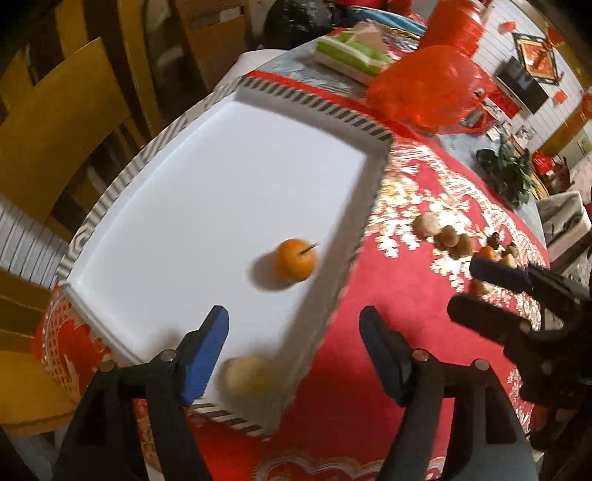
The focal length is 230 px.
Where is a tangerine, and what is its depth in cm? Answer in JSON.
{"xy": [296, 264], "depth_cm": 16.1}
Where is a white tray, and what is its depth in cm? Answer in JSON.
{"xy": [315, 100], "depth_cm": 24.0}
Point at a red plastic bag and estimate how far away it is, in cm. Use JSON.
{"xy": [425, 85], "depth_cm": 23.8}
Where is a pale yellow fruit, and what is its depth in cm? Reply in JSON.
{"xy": [249, 375], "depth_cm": 13.9}
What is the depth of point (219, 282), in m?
0.176
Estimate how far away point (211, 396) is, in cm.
13.6
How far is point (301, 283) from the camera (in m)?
0.186
